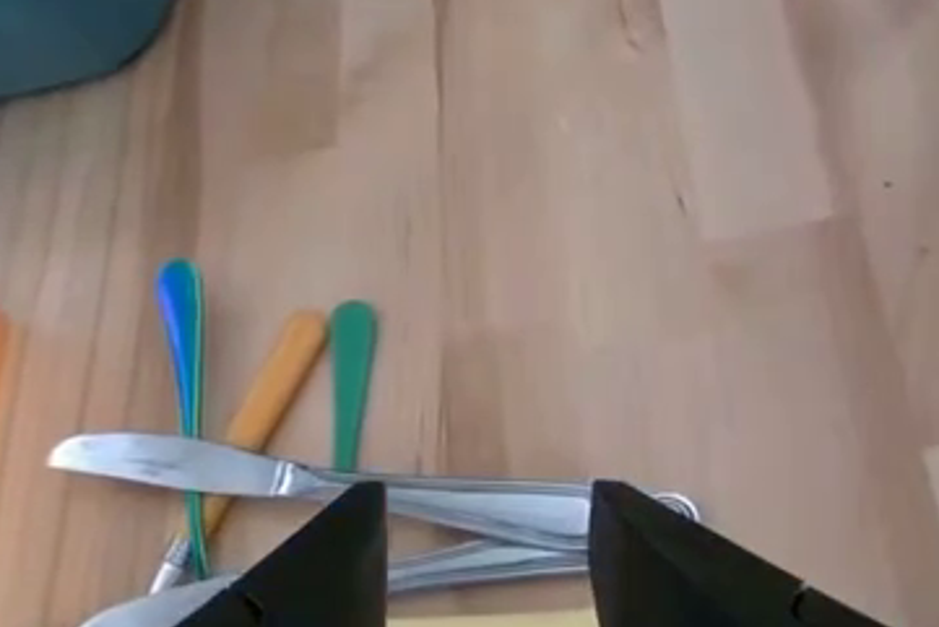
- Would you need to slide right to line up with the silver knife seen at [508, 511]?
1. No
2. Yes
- 2. Yes
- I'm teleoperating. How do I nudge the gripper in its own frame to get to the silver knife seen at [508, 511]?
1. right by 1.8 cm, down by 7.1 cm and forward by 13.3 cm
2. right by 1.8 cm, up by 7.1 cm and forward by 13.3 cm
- 1. right by 1.8 cm, down by 7.1 cm and forward by 13.3 cm
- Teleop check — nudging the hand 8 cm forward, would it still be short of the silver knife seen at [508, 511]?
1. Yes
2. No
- 1. Yes
